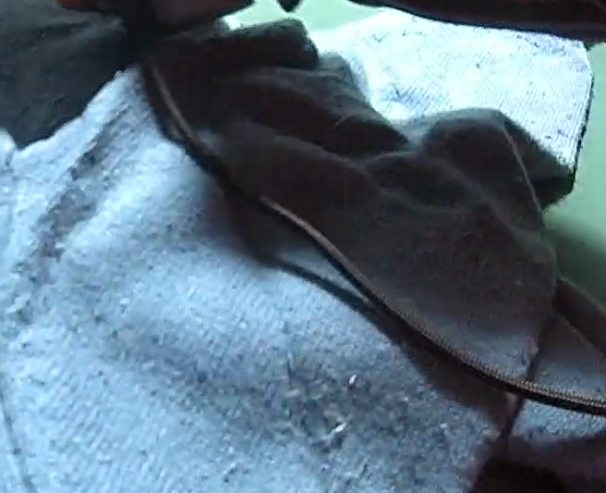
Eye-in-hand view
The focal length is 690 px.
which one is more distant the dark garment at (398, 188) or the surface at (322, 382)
dark garment at (398, 188)

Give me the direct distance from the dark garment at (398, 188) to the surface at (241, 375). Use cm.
7.6

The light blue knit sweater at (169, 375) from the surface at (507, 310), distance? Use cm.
9.0

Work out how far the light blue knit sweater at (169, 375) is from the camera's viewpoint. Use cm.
16.0

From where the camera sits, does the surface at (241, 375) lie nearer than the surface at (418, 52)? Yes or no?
yes

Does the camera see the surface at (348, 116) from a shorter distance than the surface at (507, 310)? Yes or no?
no

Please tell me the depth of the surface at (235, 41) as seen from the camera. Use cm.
22.7

